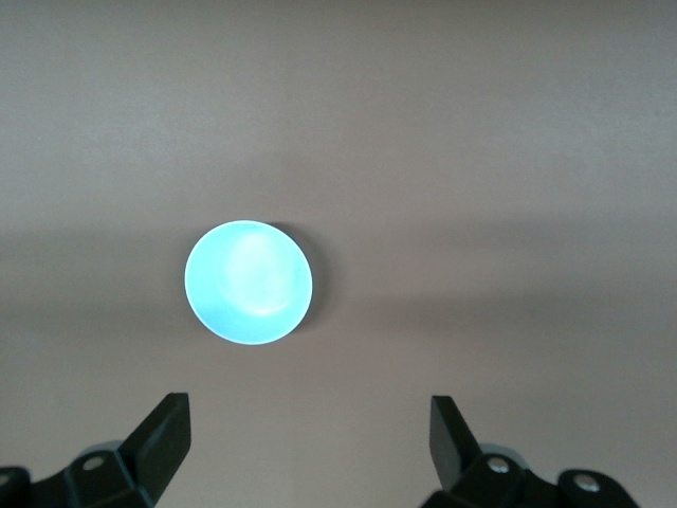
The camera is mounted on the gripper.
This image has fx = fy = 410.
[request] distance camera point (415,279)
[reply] The camera is 42.0 centimeters from point (415,279).
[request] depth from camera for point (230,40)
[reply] It's 37.9 centimeters away.
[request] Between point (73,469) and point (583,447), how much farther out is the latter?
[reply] About 35.0 centimeters.
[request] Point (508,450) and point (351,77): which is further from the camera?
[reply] Point (508,450) is further.
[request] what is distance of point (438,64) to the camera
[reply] Depth: 37.6 centimeters.
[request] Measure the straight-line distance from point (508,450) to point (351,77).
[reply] Estimated: 43.1 centimeters.
